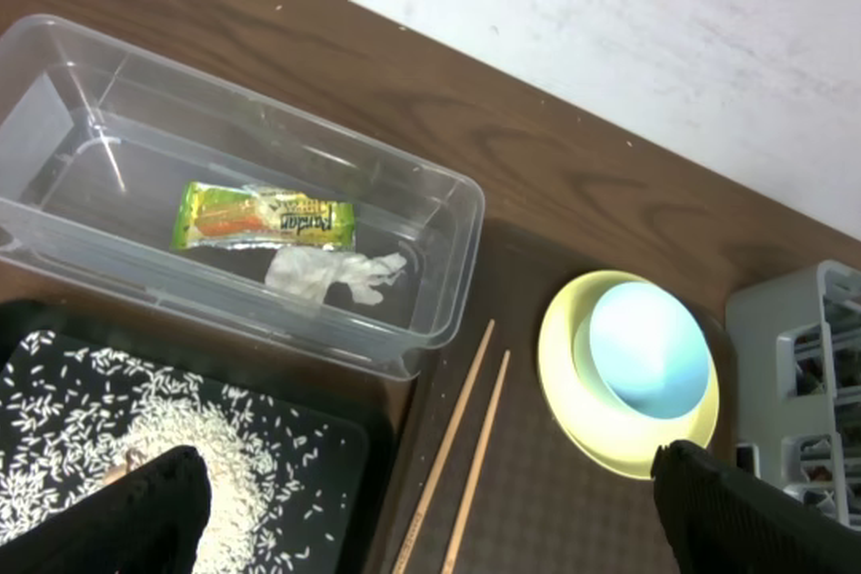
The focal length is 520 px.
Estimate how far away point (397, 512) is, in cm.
37.3
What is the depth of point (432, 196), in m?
0.404
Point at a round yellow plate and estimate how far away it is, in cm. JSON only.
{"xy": [617, 436], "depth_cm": 44.9}
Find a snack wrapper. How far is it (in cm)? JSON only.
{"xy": [259, 216], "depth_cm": 41.0}
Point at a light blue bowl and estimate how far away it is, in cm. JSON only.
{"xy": [649, 345], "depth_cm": 47.7}
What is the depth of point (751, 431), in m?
0.463
